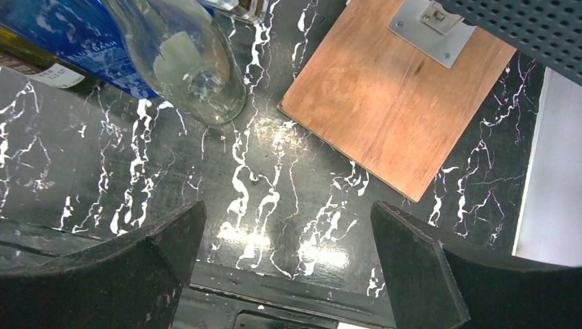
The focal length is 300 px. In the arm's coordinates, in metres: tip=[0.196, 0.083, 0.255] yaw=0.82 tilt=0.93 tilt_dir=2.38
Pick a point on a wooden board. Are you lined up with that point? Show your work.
Wooden board: at (386, 104)
Spot straight below the gripper: (286, 193)
Gap right in the image ≈ 0.131 m
Gap up in the image ≈ 0.114 m
Image right, in the arm's axes = (cos(yaw), sin(yaw)) = (cos(0.82), sin(0.82)) = (0.682, 0.731)
Image up, in the arm's axes = (-sin(yaw), cos(yaw)) = (-0.731, 0.682)
Move = gap right · image right + gap up · image up = 0.131 · (0.682, 0.731) + 0.114 · (-0.731, 0.682) = (0.006, 0.174) m
Goal = tip + move = (0.196, 0.083) + (0.006, 0.174) = (0.202, 0.257) m
Length of the move = √(0.006² + 0.174²) = 0.174 m
Lined up (within 0.02 m)? 0.174 ≥ 0.02, so no
